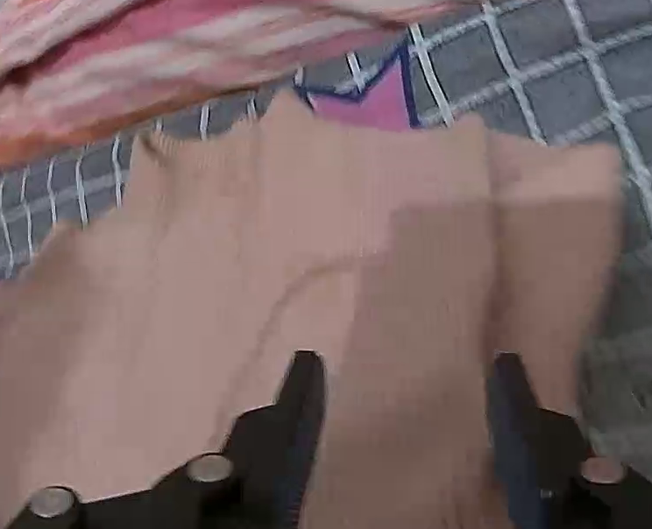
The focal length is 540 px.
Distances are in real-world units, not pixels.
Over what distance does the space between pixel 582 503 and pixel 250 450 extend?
0.055 m

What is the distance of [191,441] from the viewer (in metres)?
0.223

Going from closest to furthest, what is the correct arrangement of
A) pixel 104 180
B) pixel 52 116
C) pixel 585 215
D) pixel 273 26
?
pixel 585 215
pixel 273 26
pixel 104 180
pixel 52 116

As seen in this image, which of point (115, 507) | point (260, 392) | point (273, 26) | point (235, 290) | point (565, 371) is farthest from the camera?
point (273, 26)

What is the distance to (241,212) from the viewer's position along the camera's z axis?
12.10 inches

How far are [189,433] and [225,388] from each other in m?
0.027

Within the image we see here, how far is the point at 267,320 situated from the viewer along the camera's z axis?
0.247 meters

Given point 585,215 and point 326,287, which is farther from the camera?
point 326,287

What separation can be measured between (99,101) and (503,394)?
40.7cm

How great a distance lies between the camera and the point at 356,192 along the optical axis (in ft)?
0.869

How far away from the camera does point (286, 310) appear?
244 mm

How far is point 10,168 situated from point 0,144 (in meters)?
0.030

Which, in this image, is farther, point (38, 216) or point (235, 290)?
point (38, 216)

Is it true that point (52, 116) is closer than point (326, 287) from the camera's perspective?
No

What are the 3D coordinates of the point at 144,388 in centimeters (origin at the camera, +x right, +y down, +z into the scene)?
(-9.3, 6.2, 25.7)

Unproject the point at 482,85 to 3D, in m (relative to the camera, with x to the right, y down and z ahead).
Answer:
(0.078, -0.092, 0.257)

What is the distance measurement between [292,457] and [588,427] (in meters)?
0.111

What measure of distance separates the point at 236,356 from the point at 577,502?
19.0 cm

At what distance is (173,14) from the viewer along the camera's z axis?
338 millimetres

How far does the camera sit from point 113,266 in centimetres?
33.6

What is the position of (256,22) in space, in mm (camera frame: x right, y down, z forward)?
(-49, -154, 323)

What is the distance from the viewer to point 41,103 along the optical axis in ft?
1.415

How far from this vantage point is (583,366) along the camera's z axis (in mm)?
169
